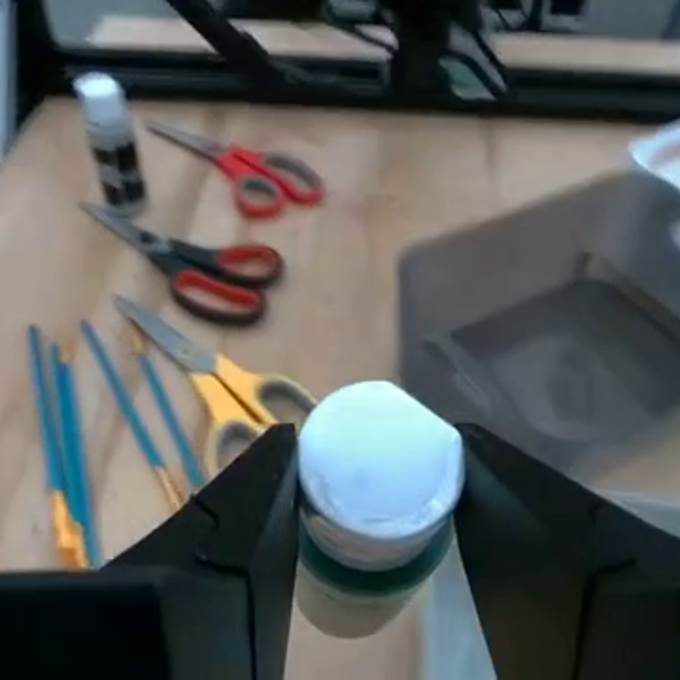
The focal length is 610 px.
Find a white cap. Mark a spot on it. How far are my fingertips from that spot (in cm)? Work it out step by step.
Where the fingertips would meet: at (371, 449), depth ~ 10.9 cm
White cap: at (378, 446), depth ~ 9.8 cm
Ahead = object depth - fingertip depth = 9.8 - 10.9 = -1.1 cm
Right of the fingertips ~ 0.0 cm
Down from the fingertips ~ -0.2 cm
Straight-line distance = sqrt(ahead**2 + right**2 + down**2) = sqrt((-1.1)**2 + 0.0**2 + (-0.2)**2) = 1.1 cm
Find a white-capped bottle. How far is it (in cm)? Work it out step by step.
Pixel: (102, 95)
Edge pixels: (95, 73), (132, 214)
Apparent span = sqrt((132 - 95)**2 + (214 - 73)**2) = 146 px
Actual span ~ 10.2 cm
Depth = focal length * actual span / apparent span = 610 * 10.2 / 146 = 42.6 cm
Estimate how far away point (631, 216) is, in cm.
39.5
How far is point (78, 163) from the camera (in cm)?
52.4
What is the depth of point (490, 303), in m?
0.402
